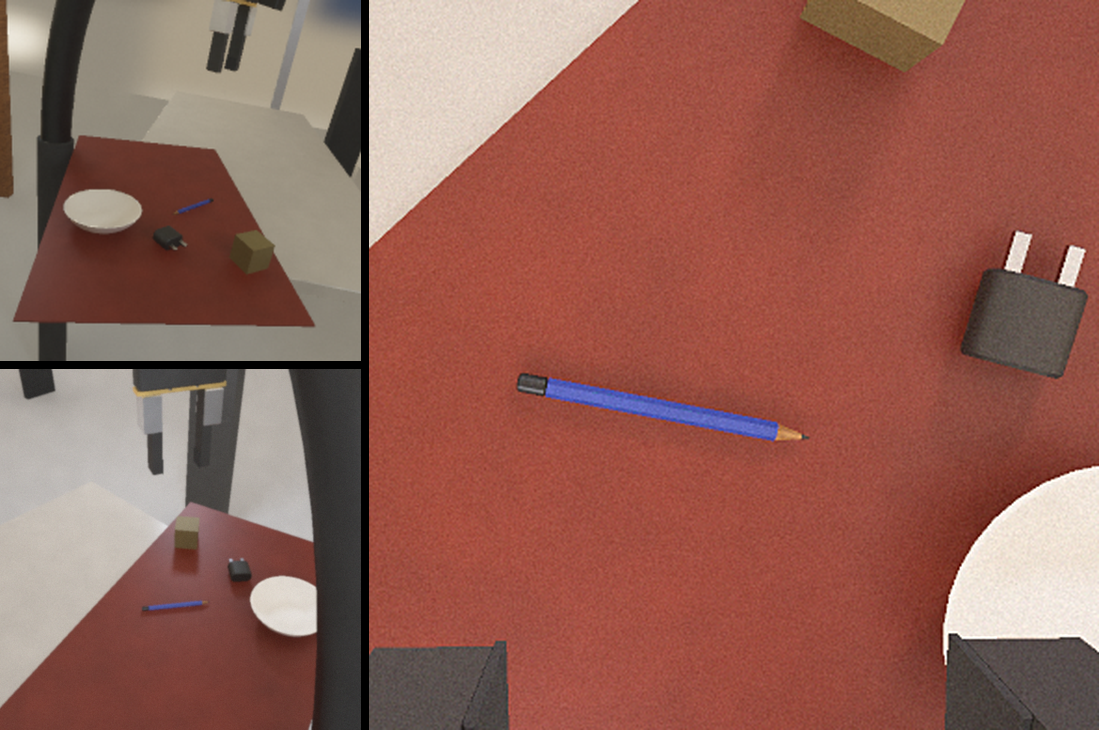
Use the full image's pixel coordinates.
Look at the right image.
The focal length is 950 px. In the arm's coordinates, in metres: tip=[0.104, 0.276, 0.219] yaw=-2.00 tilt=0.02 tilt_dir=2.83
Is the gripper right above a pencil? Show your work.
Pencil: pixel (655, 408)
Where the gripper would land: (662, 400)
Error right in the image ≈ -0.003 m
Error up in the image ≈ -0.003 m
Image right, in the arm's axes = (cos(yaw), sin(yaw)) = (cos(-2.00), sin(-2.00)) = (-0.416, -0.909)
Image up, in the arm's axes = (-sin(yaw), cos(yaw)) = (0.909, -0.416)
Move = error right · image right + error up · image up = -0.003 · (-0.416, -0.909) + (-0.003) · (0.909, -0.416) = (-0.001, 0.004) m
Goal = tip + move = (0.104, 0.276) + (-0.001, 0.004) = (0.103, 0.280) m
Distance to move = √((-0.001)² + 0.004²) = 0.004 m
Lined up (within 0.02 m)? 0.004 < 0.02, so yes
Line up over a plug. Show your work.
Plug: pixel (1027, 313)
Where the gripper would land: (662, 400)
Error right in the image ≈ 0.138 m
Error up in the image ≈ 0.035 m
Image right, in the arm's axes = (cos(yaw), sin(yaw)) = (cos(-2.00), sin(-2.00)) = (-0.416, -0.909)
Image up, in the arm's axes = (-sin(yaw), cos(yaw)) = (0.909, -0.416)
Move = error right · image right + error up · image up = 0.138 · (-0.416, -0.909) + 0.035 · (0.909, -0.416) = (-0.026, -0.140) m
Goal = tip + move = (0.104, 0.276) + (-0.026, -0.140) = (0.078, 0.136) m
Distance to move = √((-0.026)² + (-0.140)²) = 0.142 m
Lined up before the move (within 0.02 m)? 0.142 ≥ 0.02, so no
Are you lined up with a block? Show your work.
Block: pixel (891, 2)
Where the gripper would land: (662, 400)
Error right in the image ≈ 0.078 m
Error up in the image ≈ 0.141 m
Image right, in the arm's axes = (cos(yaw), sin(yaw)) = (cos(-2.00), sin(-2.00)) = (-0.416, -0.909)
Image up, in the arm's axes = (-sin(yaw), cos(yaw)) = (0.909, -0.416)
Move = error right · image right + error up · image up = 0.078 · (-0.416, -0.909) + 0.141 · (0.909, -0.416) = (0.096, -0.130) m
Goal = tip + move = (0.104, 0.276) + (0.096, -0.130) = (0.200, 0.146) m
Distance to move = √(0.096² + (-0.130)²) = 0.162 m
Lined up (within 0.02 m)? 0.162 ≥ 0.02, so no
